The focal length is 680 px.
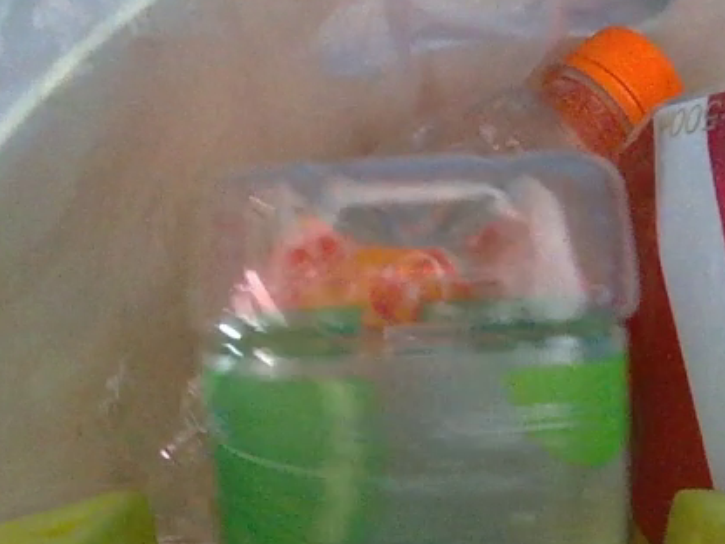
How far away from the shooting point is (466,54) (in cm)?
16.4

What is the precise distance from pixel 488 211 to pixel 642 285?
31 mm

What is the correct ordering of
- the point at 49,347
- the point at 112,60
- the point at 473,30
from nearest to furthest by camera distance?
the point at 112,60 < the point at 49,347 < the point at 473,30

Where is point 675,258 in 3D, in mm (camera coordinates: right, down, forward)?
(48, -2, 103)

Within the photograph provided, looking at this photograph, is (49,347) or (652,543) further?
(49,347)

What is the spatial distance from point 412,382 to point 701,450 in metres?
0.047

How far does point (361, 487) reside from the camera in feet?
0.285

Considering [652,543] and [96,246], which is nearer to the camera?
[652,543]

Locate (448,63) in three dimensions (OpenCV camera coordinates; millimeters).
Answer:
(21, -51, 165)

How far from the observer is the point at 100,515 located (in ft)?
0.270

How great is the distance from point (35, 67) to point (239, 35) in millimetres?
42

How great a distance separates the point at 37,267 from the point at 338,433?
0.067 meters

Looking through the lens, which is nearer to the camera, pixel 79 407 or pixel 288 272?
pixel 288 272

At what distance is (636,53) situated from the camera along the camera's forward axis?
15.4 cm

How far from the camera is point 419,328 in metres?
0.090

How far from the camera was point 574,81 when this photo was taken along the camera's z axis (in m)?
0.156

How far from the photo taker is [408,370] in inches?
3.46

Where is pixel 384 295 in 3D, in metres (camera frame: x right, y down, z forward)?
(0.003, 0.003, 0.092)

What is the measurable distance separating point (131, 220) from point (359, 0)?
0.065 metres

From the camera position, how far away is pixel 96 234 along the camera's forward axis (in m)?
0.135

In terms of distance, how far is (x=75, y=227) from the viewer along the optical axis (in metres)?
0.127

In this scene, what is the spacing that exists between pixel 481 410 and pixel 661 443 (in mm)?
38

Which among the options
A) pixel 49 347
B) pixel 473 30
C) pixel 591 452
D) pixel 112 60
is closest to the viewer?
pixel 591 452
